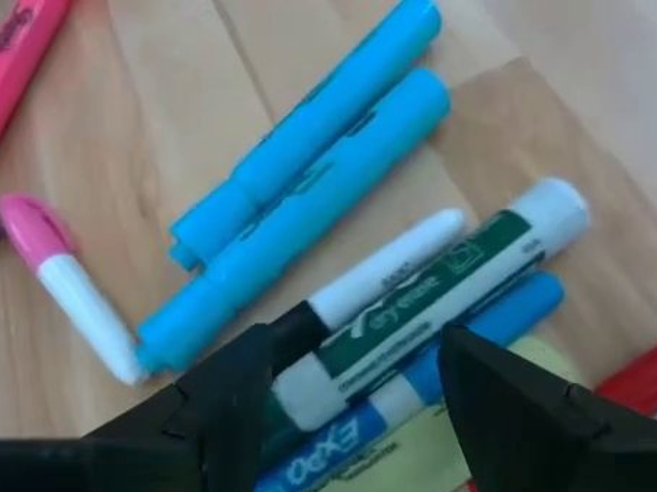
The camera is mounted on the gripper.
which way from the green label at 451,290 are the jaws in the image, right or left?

left

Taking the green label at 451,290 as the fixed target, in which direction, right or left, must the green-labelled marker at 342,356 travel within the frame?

right

